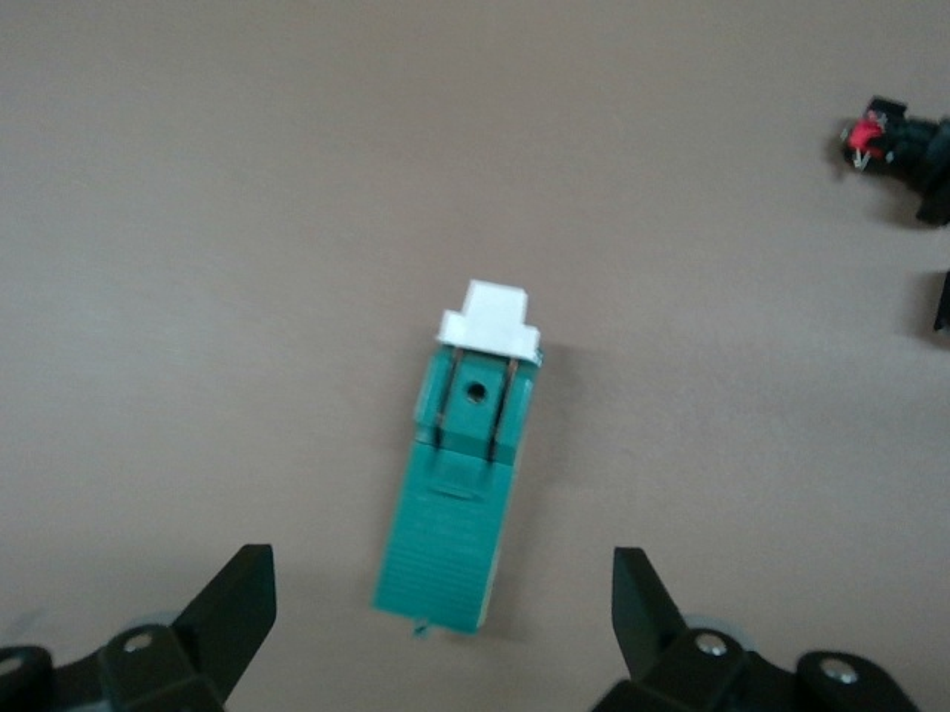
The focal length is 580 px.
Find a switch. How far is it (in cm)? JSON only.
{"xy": [462, 475], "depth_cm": 22.8}
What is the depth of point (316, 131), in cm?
30.2
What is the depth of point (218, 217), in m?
0.294
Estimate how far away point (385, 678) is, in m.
0.244
